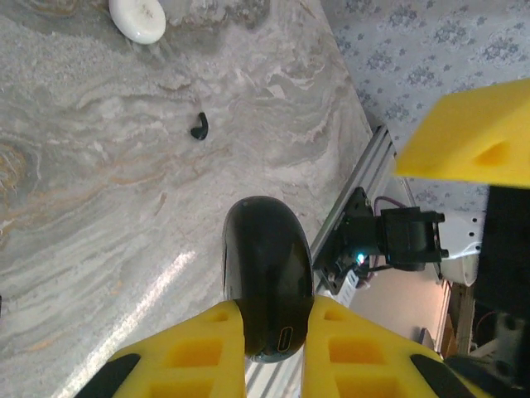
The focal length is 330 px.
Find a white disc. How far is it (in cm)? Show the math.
Position in the image: (138, 16)
Endpoints: (113, 22), (166, 22)
Span in the image = 166 − 113 = 53 px
True span ≈ 4.6 cm
Distance = focal length × true span / span in the image = 330 × 4.6 / 53 = 28.6 cm
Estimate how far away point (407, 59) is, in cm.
62.2
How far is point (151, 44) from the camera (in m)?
0.31
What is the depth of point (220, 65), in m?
0.37
